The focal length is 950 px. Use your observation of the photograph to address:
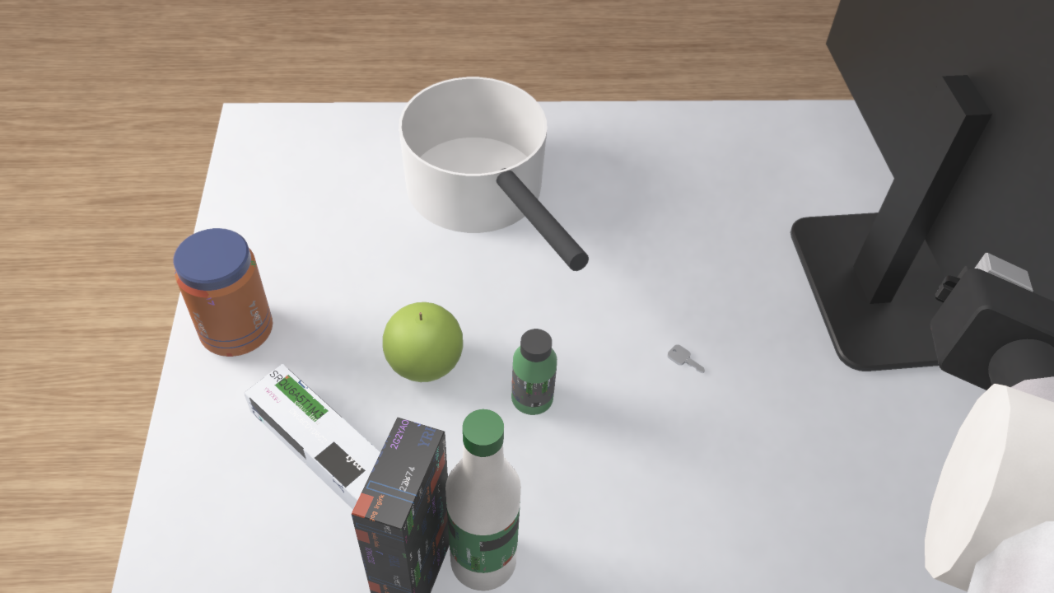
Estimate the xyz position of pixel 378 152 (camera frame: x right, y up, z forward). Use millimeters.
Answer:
(-187, 181, 1188)

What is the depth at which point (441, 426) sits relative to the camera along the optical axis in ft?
3.097

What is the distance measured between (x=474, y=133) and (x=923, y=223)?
21.45 inches

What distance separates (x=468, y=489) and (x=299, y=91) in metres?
1.880

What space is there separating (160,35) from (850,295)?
209.8 centimetres

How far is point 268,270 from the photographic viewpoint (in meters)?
1.062

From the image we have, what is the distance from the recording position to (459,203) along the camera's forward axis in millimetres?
1070

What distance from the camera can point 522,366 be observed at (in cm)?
90.3

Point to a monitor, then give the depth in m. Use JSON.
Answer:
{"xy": [946, 171], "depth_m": 0.894}

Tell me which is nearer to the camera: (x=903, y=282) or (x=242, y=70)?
(x=903, y=282)

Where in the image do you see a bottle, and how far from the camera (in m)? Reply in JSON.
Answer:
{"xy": [533, 373], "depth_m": 0.901}

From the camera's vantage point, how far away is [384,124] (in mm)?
1221

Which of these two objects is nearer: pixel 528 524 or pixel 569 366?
pixel 528 524

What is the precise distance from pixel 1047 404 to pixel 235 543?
2.229ft

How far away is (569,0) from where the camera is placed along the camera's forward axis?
2684 millimetres

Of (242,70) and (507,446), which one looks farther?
(242,70)

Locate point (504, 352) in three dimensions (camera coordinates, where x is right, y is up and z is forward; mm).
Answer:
(-24, -59, 1003)

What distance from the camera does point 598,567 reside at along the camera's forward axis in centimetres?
85.7

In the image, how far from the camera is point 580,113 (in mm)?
1249
